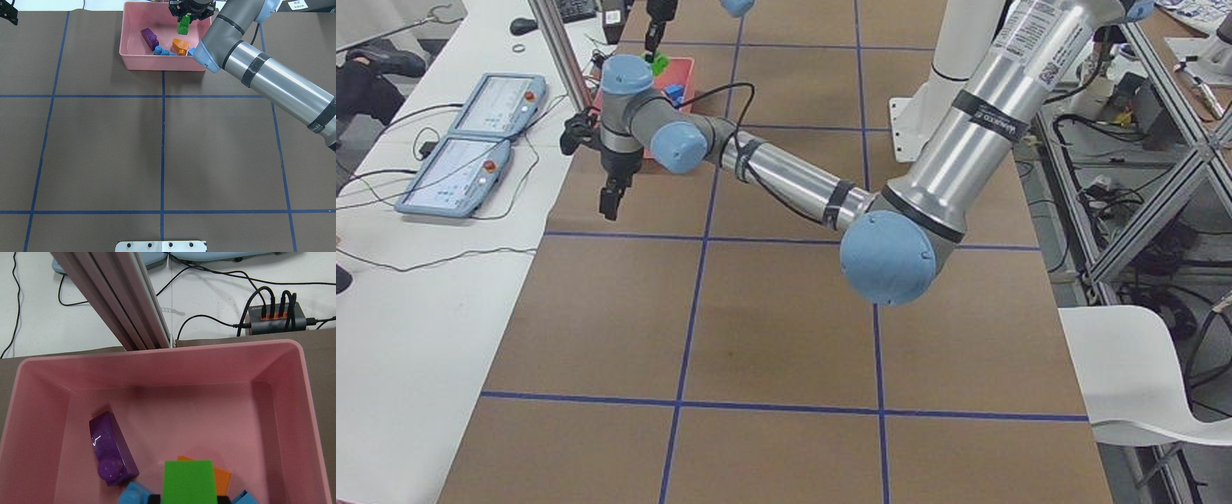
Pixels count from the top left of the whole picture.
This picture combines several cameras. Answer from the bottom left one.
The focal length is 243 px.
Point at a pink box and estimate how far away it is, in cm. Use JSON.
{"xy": [157, 372], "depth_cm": 31.7}
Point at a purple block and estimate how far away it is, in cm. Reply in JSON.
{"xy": [111, 447], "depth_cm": 30.3}
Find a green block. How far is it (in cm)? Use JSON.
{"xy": [188, 481], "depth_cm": 15.1}
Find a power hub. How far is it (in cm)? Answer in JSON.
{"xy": [272, 317], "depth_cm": 44.5}
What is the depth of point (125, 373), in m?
0.322
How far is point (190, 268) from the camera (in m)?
0.562
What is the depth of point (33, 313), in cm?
61.4
